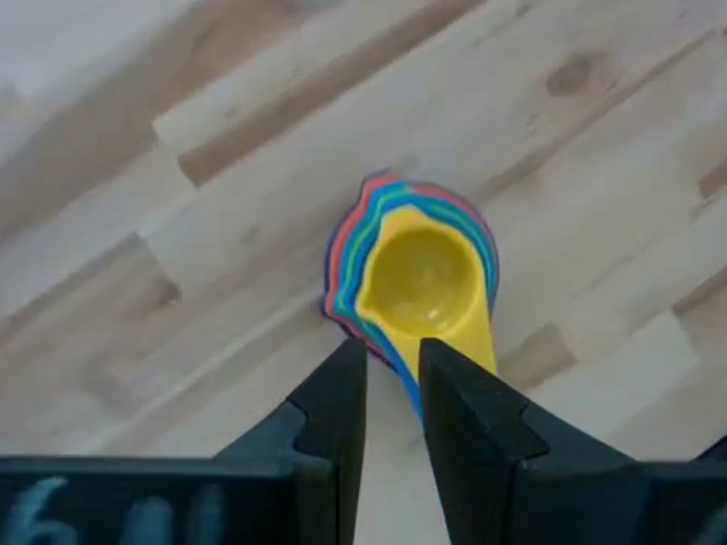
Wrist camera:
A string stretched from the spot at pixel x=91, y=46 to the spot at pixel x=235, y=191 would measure 4 inches.
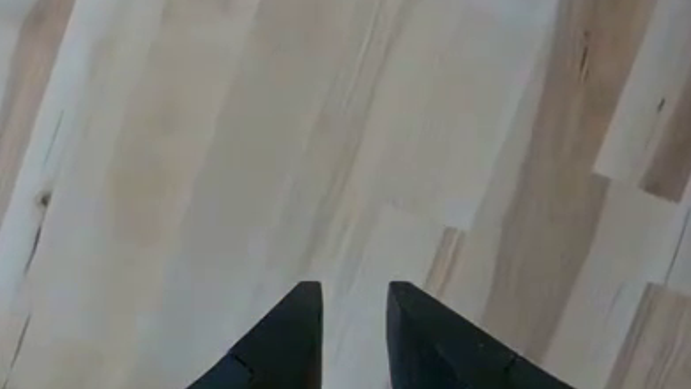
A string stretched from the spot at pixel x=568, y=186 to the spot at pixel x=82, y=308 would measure 10 inches.
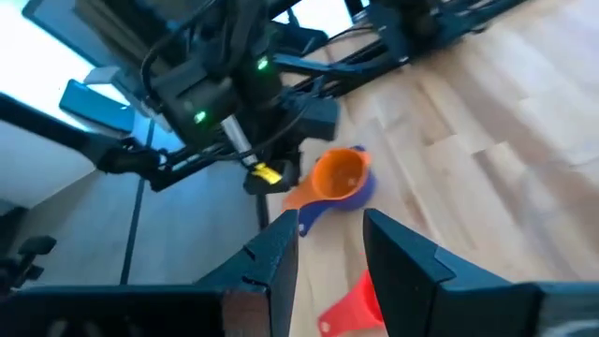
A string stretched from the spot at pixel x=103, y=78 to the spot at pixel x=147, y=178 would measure 45 inches.
